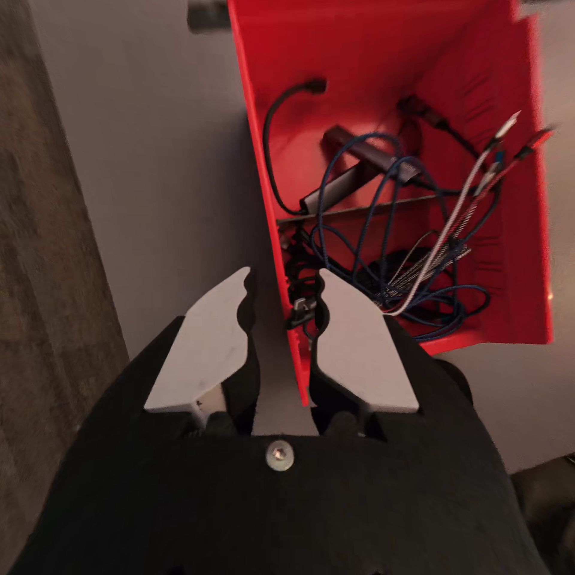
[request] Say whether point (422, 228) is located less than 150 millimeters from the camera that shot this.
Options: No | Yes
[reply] No
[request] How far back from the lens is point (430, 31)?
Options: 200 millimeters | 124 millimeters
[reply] 200 millimeters
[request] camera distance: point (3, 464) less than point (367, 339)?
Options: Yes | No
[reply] No
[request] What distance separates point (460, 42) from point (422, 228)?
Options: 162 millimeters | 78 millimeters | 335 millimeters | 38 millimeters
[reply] 162 millimeters
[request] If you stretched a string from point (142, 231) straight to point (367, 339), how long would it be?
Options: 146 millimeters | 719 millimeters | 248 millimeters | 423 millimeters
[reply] 248 millimeters
